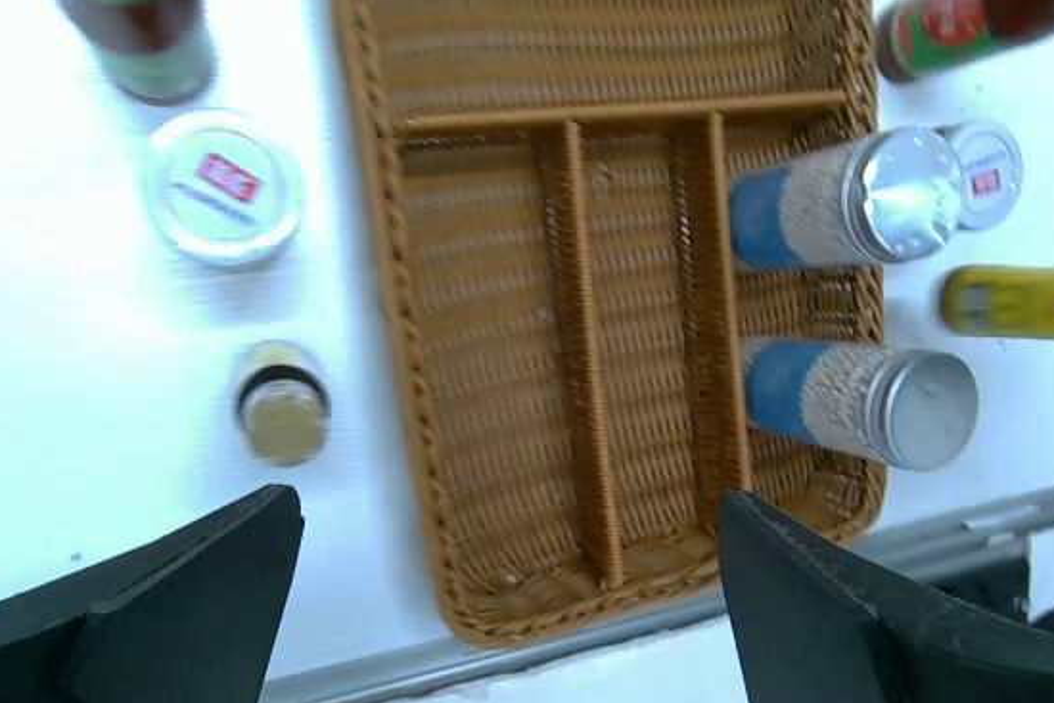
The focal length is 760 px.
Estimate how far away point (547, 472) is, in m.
0.456
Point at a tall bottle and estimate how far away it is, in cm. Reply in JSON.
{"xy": [1012, 0], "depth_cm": 40.5}
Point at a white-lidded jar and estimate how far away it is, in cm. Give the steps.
Location: (221, 179)
Opposite edges: (168, 240), (273, 135)
Size in the image = sqrt((273 - 168)^2 + (240 - 135)^2) = 148 px
Actual size: about 5.9 cm
Distance from the camera = focal length * actual size / size in the image = 760 * 5.9 / 148 = 30.3 cm
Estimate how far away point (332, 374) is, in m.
0.411
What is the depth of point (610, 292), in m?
0.452
